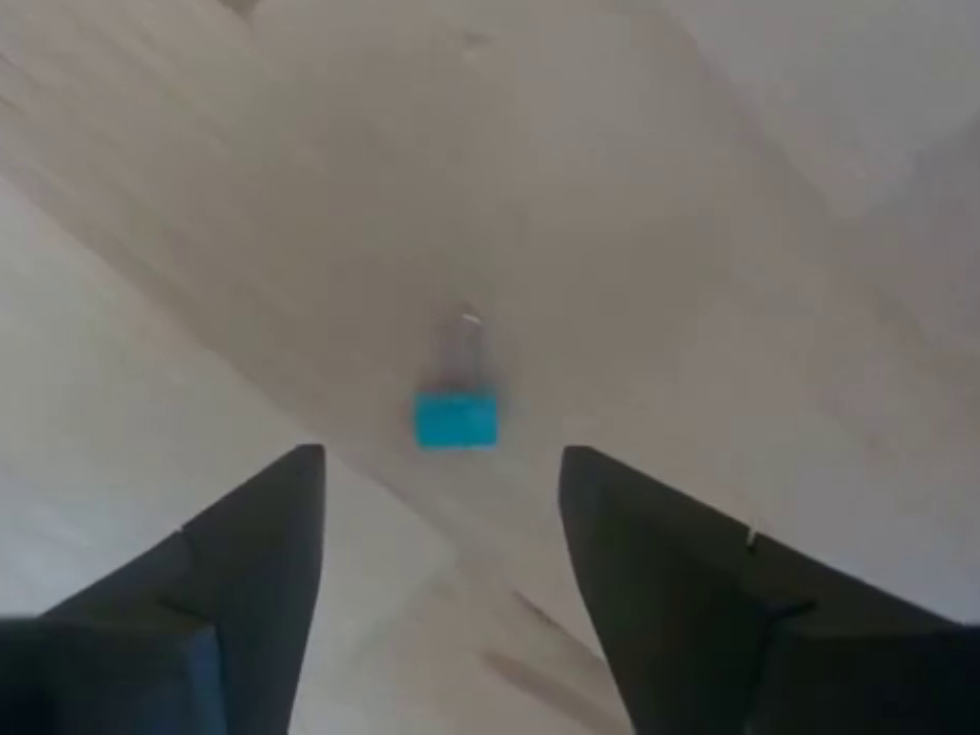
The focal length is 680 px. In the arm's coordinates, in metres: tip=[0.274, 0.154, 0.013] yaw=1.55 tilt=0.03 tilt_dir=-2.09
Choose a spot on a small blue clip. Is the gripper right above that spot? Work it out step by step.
Small blue clip: at (455, 419)
Where the gripper would land: (455, 430)
Error right in the picture: about 0.000 m
Error up in the picture: about 0.003 m
Picture right, in the arm's axes = (cos(yaw), sin(yaw)) = (cos(1.55), sin(1.55)) = (0.021, 1.000)
Picture up, in the arm's axes = (-sin(yaw), cos(yaw)) = (-1.000, 0.021)
Move = error right * picture right + error up * picture up = 0.000 * (0.021, 1.000) + 0.003 * (-1.000, 0.021) = (-0.003, 0.000) m
Target = tip + move = (0.274, 0.154) + (-0.003, 0.000) = (0.271, 0.154) m
Distance to move = sqrt((-0.003)^2 + 0.000^2) = 0.003 m
Lined up (within 0.02 m)? 0.003 < 0.02, so yes
